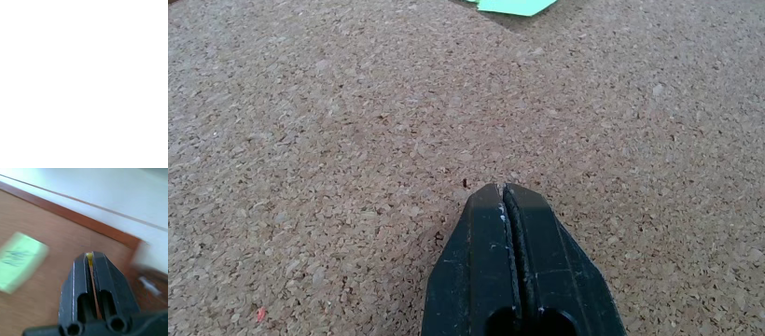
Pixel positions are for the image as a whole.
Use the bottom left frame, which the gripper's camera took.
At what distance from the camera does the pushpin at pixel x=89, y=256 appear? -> I'd say 0.095 m.
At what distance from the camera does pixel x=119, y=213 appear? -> I'd say 0.214 m.
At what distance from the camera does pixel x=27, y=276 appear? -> I'd say 0.168 m.
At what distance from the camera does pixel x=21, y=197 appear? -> I'd say 0.242 m.
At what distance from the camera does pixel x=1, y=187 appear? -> I'd say 0.259 m.
